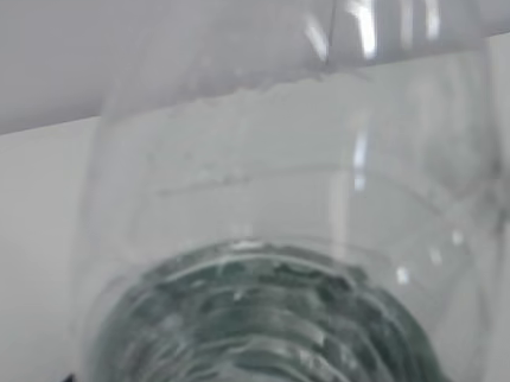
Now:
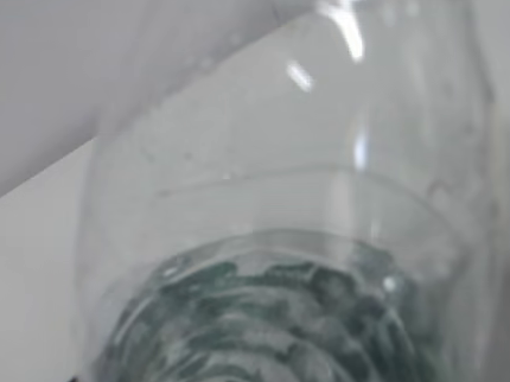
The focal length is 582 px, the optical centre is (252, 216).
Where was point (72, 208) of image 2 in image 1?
[62, 163]
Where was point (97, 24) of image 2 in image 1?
[148, 0]
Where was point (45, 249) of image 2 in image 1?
[18, 191]
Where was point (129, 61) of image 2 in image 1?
[167, 48]
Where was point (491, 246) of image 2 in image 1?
out of view
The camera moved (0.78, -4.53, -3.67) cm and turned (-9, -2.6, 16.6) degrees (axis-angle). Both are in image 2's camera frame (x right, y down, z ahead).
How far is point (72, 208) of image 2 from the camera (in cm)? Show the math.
Match in image 1: (62, 163)
Lens distortion: small
With the camera's turn undone = (62, 163) rotated by (9, 2.6, -16.6) degrees = (67, 125)
Parallax in y = 125 - 208 = -83 px
Pixels from centre = 125 - 216 = -91 px
Depth = (focal length * move down - pixels from centre * move ahead) / parallax = (582 * (-4.53) - (-91) * (-3.67)) / (-83) = (-2636.46 - 333.97) / (-83) = -2970.43 / (-83) = 35.8 cm
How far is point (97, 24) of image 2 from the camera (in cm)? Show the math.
Match in image 1: (148, 0)
Lens distortion: small
With the camera's turn undone = (148, 0) rotated by (9, 2.6, -16.6) degrees = (94, -69)
Parallax in y = -69 - 24 = -93 px
Pixels from centre = -69 - 216 = -285 px
Depth = (focal length * move down - pixels from centre * move ahead) / parallax = (582 * (-4.53) - (-285) * (-3.67)) / (-93) = (-2636.46 - 1045.95) / (-93) = -3682.41 / (-93) = 39.6 cm
